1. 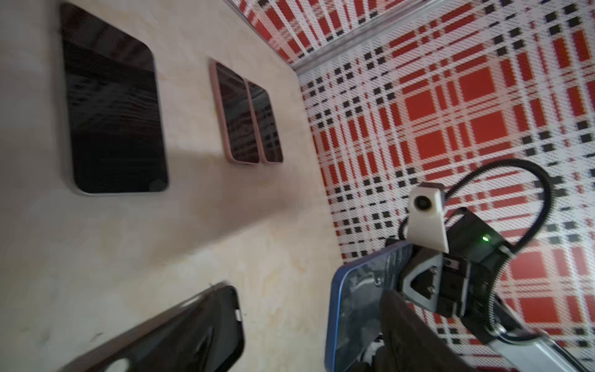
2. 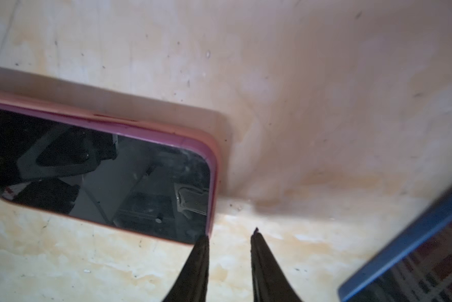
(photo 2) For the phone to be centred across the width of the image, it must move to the right.
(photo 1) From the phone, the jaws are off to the right as seen in the photo.
